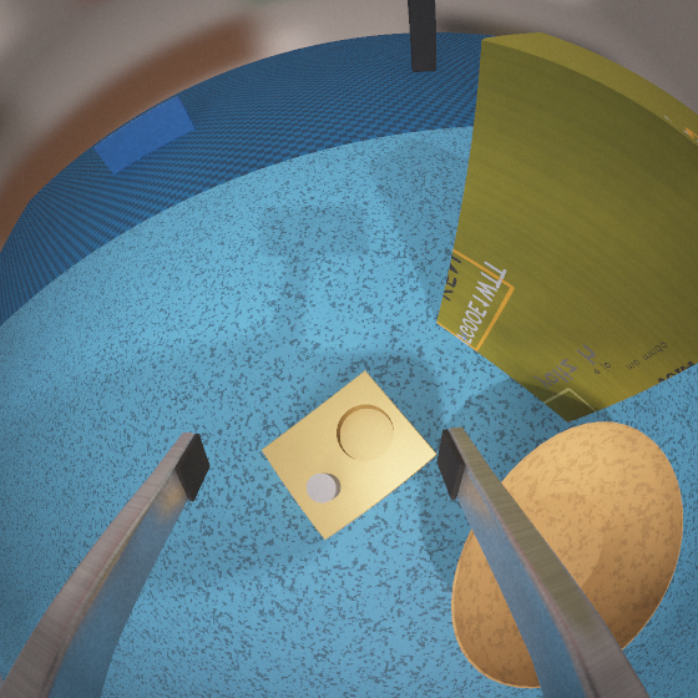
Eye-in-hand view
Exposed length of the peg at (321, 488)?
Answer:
1.3 cm.
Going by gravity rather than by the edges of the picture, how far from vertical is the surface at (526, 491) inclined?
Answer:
45°.
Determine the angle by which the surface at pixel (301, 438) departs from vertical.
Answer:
90°.
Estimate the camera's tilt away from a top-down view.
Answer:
24°.
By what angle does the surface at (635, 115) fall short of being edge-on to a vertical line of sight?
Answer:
0°.
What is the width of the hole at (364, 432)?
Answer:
2.8 cm.
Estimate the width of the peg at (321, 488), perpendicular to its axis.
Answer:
1.4 cm.
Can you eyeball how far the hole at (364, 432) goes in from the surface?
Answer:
1.1 cm.
